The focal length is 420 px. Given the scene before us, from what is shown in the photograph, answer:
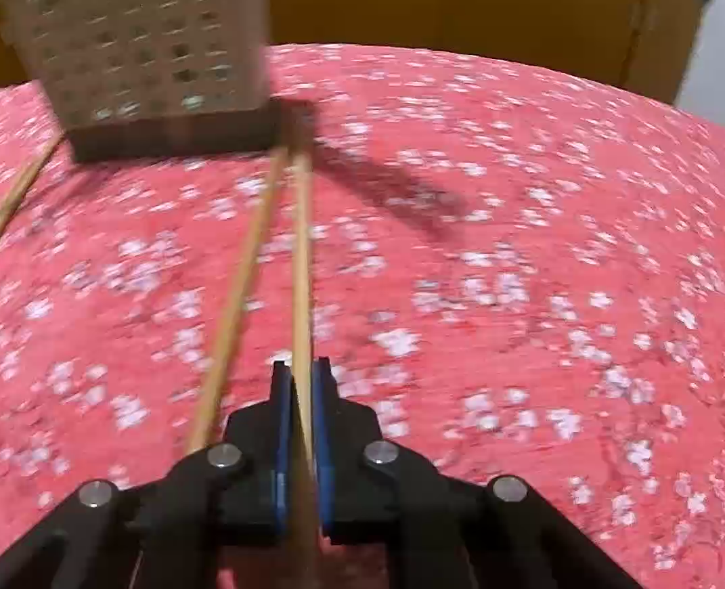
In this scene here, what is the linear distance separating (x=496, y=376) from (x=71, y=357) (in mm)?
152

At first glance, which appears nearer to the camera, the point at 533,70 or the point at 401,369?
the point at 401,369

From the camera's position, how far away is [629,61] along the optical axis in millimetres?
1176

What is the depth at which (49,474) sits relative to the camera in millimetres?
99

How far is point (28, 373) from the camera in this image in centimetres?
11.8

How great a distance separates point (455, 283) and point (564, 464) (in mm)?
78

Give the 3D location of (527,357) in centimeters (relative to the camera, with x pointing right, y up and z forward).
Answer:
(5.9, -2.2, 14.0)

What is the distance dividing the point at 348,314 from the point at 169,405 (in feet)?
0.224

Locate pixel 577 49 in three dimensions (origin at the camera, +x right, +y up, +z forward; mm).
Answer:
(813, 850, 1163)

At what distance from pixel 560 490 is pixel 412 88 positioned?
9.59 inches

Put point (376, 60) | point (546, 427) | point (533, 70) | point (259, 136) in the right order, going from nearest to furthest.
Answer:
point (546, 427) < point (259, 136) < point (376, 60) < point (533, 70)

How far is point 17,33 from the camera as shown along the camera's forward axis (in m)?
0.120

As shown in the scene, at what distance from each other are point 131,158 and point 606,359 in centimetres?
25.0

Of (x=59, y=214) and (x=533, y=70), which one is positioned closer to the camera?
(x=59, y=214)

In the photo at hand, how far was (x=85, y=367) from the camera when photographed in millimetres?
123

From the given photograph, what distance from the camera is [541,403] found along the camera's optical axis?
129 millimetres

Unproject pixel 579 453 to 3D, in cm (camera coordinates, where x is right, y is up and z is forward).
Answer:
(7.4, -5.3, 11.9)

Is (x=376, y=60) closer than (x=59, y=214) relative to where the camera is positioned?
No

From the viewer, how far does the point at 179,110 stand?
7.05 inches

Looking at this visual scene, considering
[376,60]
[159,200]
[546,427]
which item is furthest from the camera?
[376,60]

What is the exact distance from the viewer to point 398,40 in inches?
45.71

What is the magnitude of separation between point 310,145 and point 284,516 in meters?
0.182

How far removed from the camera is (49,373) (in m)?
0.119
